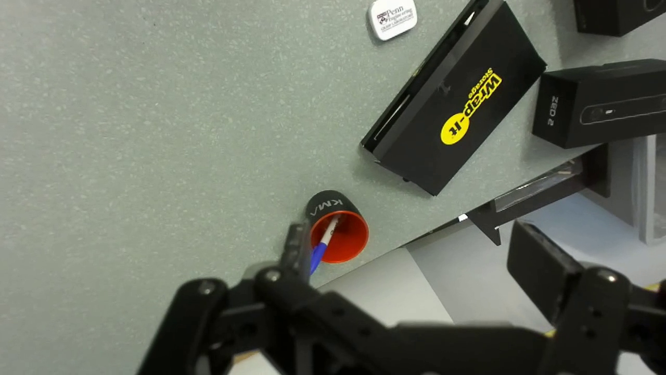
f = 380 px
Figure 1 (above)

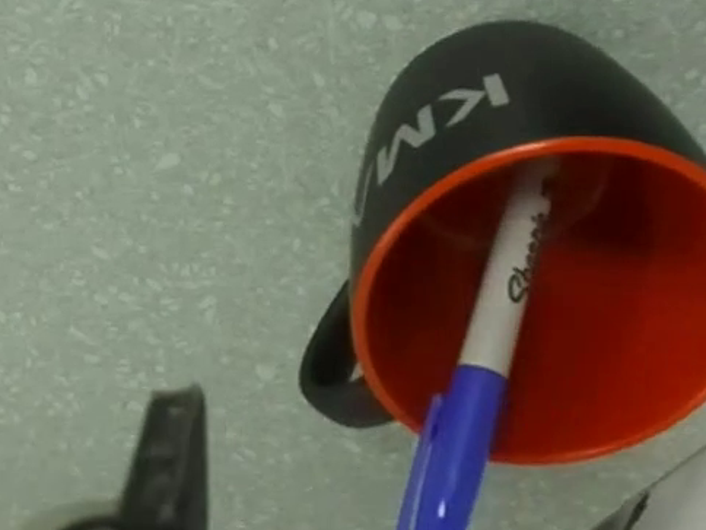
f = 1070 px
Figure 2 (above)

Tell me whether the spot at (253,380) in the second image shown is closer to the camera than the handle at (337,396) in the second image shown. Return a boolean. false
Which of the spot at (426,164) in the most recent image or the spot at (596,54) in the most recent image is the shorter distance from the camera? The spot at (426,164) in the most recent image.
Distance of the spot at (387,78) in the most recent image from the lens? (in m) 0.299 m, roughly.
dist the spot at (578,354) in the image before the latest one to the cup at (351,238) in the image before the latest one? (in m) My estimate is 0.523 m.
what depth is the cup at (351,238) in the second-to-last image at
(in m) The camera is 0.596 m from the cup at (351,238) in the second-to-last image.
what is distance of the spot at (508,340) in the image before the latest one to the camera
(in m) That's 0.091 m.
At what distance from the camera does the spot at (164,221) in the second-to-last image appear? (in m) Estimated at 0.573 m.
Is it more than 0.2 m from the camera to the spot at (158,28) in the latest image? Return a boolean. true
